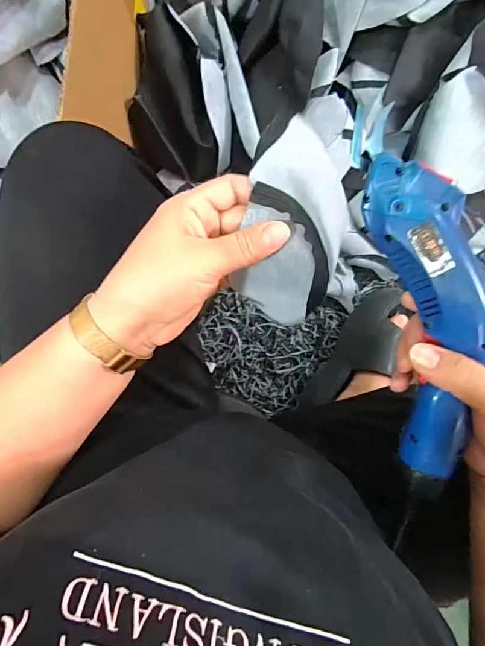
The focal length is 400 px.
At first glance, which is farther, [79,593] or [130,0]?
[130,0]

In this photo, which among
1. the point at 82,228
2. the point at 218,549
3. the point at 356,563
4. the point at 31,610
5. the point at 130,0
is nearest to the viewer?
the point at 31,610

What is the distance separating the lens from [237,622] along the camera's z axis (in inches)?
7.41

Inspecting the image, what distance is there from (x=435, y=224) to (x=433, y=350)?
0.074 meters

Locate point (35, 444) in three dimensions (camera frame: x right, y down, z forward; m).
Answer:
(-0.129, 0.075, 0.254)

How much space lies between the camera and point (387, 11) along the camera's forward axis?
529mm

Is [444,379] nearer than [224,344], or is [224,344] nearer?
[444,379]

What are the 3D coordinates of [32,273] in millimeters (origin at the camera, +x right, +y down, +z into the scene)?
(-182, -43, 352)

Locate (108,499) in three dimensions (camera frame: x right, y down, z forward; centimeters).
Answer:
(-7.2, 9.5, 22.1)

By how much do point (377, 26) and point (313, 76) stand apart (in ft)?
0.431

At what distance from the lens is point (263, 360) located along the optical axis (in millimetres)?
698

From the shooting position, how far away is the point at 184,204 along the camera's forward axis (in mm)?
250

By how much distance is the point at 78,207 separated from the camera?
13.32 inches

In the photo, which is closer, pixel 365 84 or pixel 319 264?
pixel 319 264

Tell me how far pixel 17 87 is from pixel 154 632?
60.5 centimetres

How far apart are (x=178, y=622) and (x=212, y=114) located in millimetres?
588

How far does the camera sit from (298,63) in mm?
545

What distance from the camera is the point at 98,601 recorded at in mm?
172

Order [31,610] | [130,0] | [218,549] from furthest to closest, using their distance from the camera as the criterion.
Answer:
[130,0]
[218,549]
[31,610]

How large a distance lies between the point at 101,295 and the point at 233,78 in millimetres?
491

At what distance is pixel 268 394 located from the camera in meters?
0.717

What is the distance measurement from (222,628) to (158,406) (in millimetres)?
214

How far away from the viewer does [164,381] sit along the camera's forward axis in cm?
38.3
